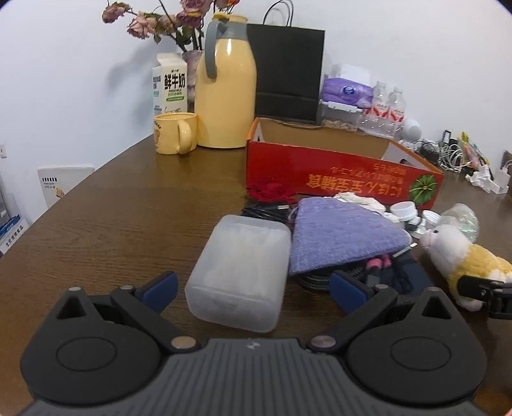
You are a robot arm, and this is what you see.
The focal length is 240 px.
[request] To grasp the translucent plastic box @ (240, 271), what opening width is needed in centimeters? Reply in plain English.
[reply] From the image, the width of the translucent plastic box @ (240, 271) is estimated at 6.4cm.
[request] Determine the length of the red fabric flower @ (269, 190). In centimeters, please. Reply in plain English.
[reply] A ruler laid along the red fabric flower @ (269, 190) would read about 5.5cm.
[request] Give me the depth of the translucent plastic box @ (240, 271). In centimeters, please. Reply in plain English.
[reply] The depth of the translucent plastic box @ (240, 271) is 15.7cm.
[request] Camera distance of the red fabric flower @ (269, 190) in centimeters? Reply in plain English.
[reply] Along the camera's viewing axis, the red fabric flower @ (269, 190) is 29.1cm out.
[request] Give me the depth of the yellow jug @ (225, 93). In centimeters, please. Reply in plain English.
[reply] The photo places the yellow jug @ (225, 93) at a depth of 45.4cm.
